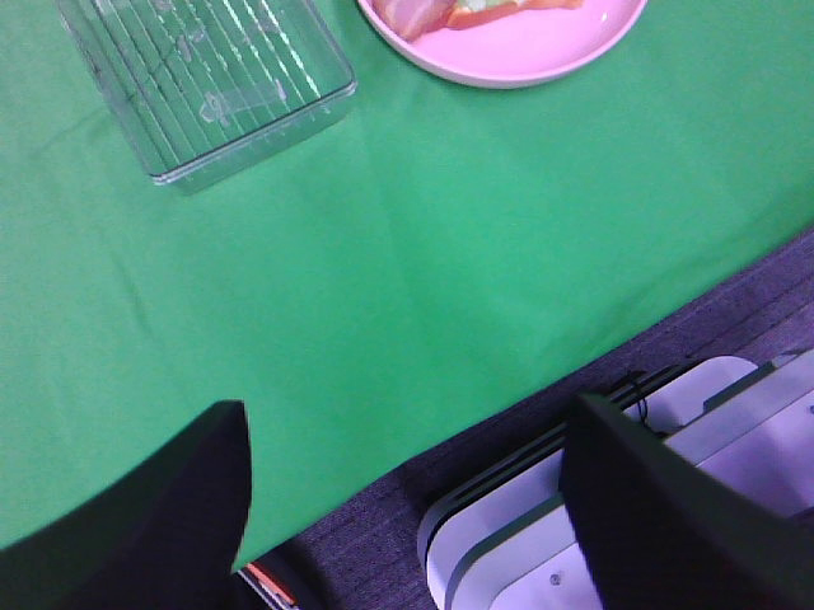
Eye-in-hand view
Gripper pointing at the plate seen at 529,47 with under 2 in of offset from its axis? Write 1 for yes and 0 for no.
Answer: 0
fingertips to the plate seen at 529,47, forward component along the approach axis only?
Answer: Approximately 35.6 cm.
